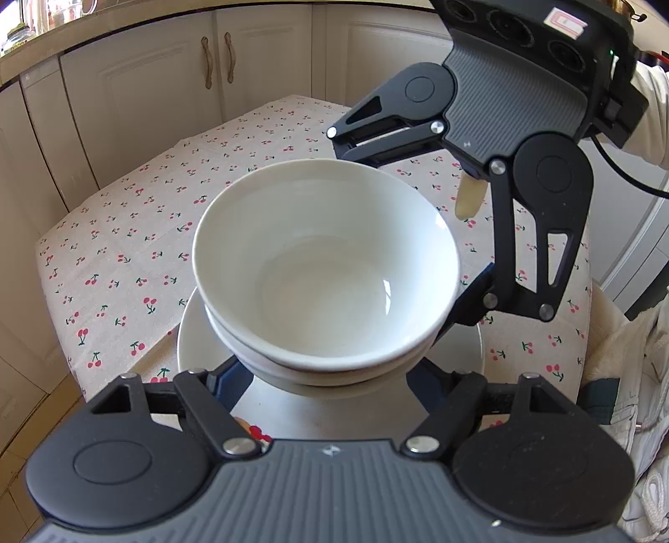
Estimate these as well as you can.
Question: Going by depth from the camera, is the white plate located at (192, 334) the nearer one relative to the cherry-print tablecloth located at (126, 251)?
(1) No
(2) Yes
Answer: (2) Yes

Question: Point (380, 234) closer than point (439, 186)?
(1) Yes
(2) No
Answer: (1) Yes

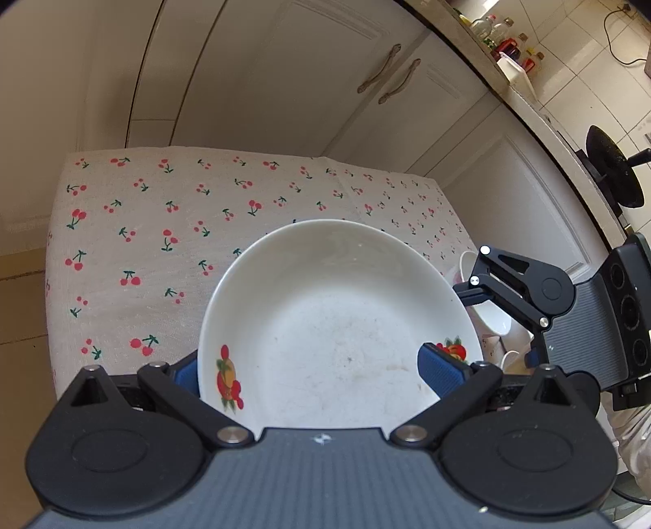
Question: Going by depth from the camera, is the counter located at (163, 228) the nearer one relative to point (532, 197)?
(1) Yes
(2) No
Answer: (1) Yes

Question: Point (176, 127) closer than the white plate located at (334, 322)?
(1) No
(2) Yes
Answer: (1) No

